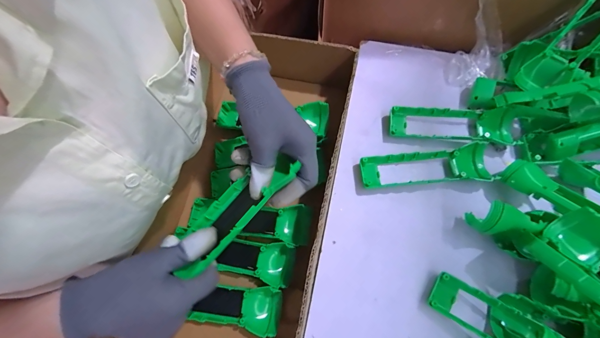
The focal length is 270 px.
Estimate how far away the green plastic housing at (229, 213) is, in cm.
26.6
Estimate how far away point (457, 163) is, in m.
0.33
